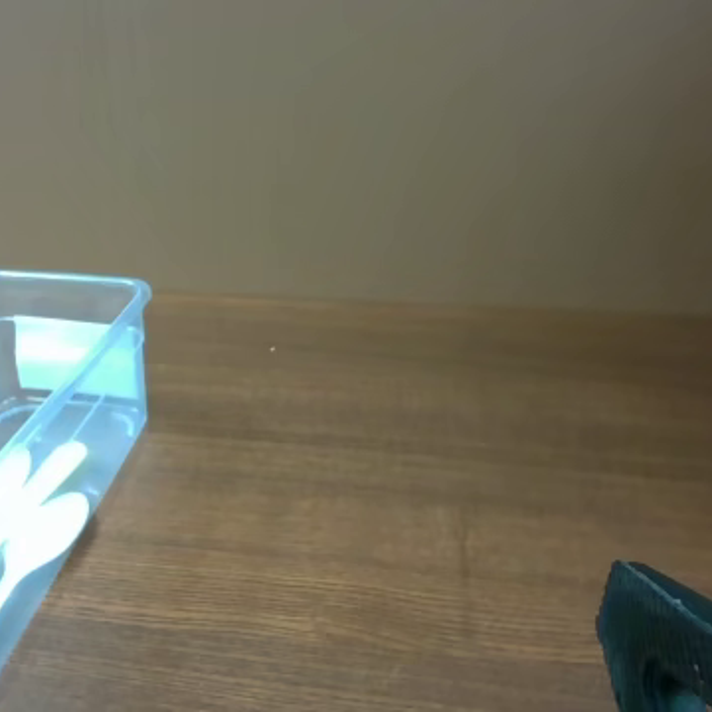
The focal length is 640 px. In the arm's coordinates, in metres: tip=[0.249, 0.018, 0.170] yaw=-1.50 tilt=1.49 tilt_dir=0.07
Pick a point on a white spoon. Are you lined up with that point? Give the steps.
White spoon: pixel (50, 527)
Where the gripper would land, going straight down: below the picture
Error right in the picture ≈ -0.131 m
Error up in the picture ≈ 0.198 m
Picture right, in the arm's axes = (cos(yaw), sin(yaw)) = (cos(-1.50), sin(-1.50)) = (0.071, -0.997)
Picture up, in the arm's axes = (-sin(yaw), cos(yaw)) = (0.997, 0.071)
Move = error right * picture right + error up * picture up = -0.131 * (0.071, -0.997) + 0.198 * (0.997, 0.071) = (0.188, 0.145) m
Target = tip + move = (0.249, 0.018) + (0.188, 0.145) = (0.437, 0.163) m
Distance to move = sqrt(0.188^2 + 0.145^2) = 0.237 m
Lined up (within 0.02 m)? 0.237 >= 0.02, so no
